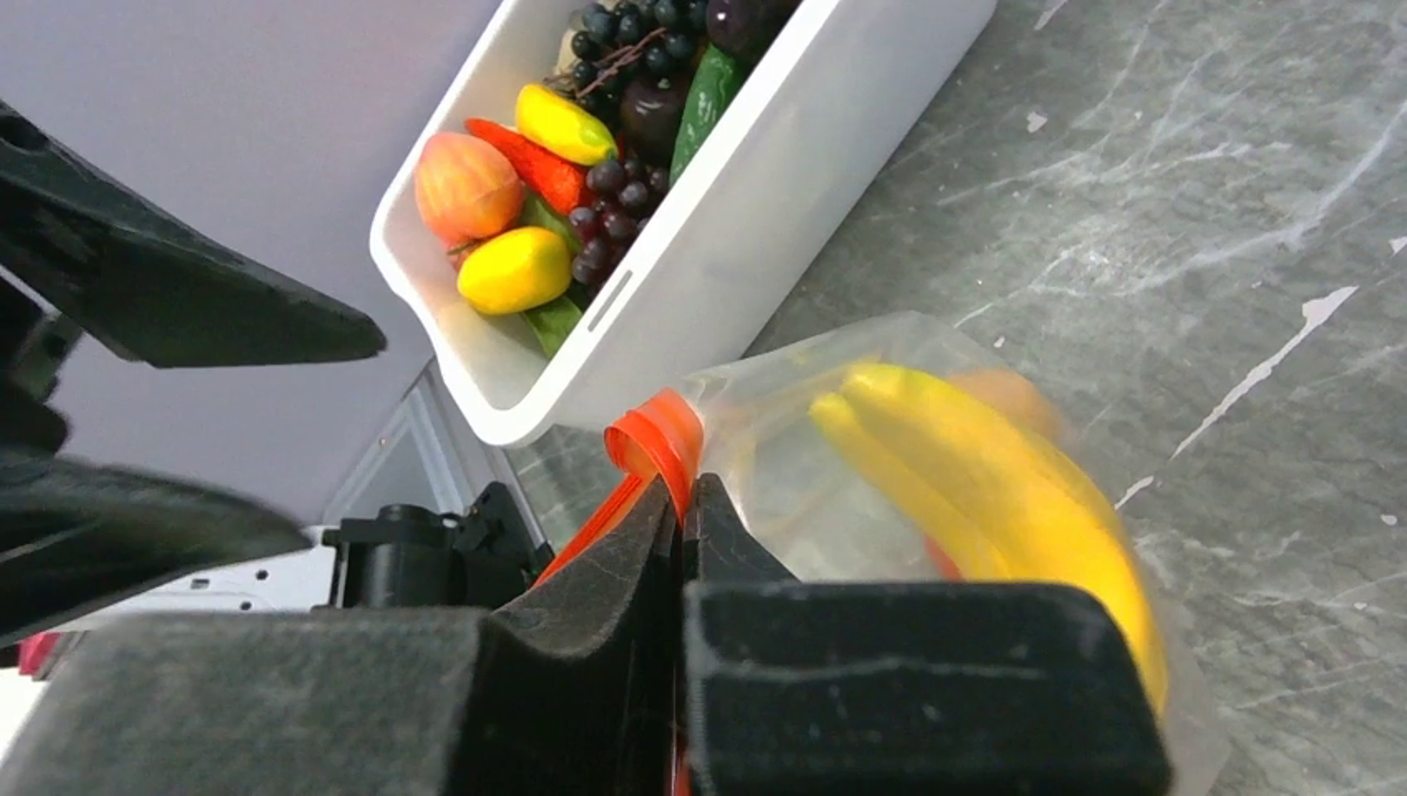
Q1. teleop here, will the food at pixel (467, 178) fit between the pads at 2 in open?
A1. No

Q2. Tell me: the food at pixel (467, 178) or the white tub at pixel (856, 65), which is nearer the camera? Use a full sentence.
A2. Between the food at pixel (467, 178) and the white tub at pixel (856, 65), the one more in the foreground is the white tub.

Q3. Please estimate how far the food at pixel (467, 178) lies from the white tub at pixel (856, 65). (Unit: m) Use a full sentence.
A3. Taking depth into account, the food at pixel (467, 178) and the white tub at pixel (856, 65) are 0.269 m apart.

